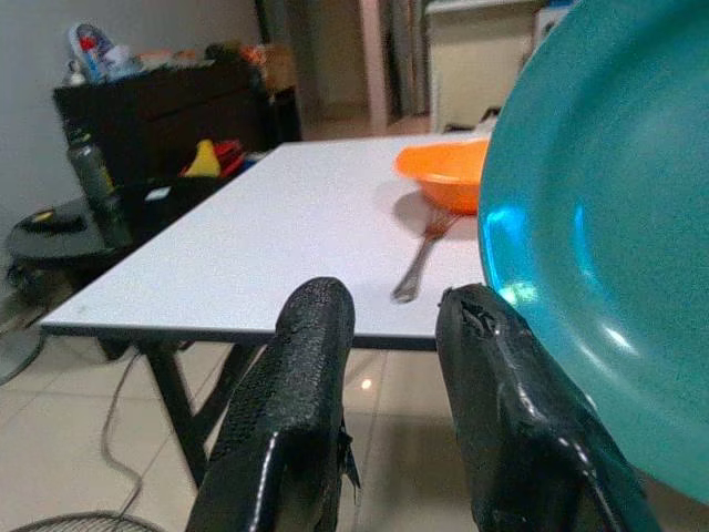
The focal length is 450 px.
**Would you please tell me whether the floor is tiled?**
Yes, the floor is covered with light-coloured tiles.

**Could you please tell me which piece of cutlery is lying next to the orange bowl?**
A fork is lying on the table next to the orange bowl.

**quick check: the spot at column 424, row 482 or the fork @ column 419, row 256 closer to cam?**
The fork @ column 419, row 256

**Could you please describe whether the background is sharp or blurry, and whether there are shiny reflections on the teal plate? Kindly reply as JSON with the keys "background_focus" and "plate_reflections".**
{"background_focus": "blurry", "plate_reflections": true}

